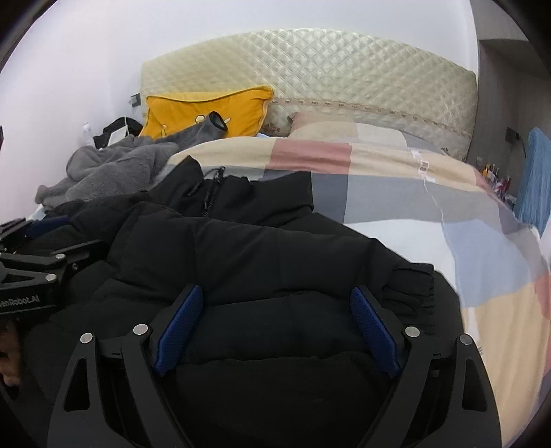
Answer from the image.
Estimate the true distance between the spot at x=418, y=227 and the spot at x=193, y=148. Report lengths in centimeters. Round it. Around 53 centimetres.
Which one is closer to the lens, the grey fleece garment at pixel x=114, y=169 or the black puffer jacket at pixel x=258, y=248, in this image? The black puffer jacket.
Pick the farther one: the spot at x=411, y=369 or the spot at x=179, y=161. The spot at x=179, y=161.
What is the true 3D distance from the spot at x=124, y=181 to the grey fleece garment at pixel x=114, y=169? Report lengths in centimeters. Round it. Around 5 centimetres.
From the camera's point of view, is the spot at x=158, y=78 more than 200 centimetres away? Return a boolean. False
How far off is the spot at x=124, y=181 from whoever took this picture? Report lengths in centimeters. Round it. Around 34 centimetres.
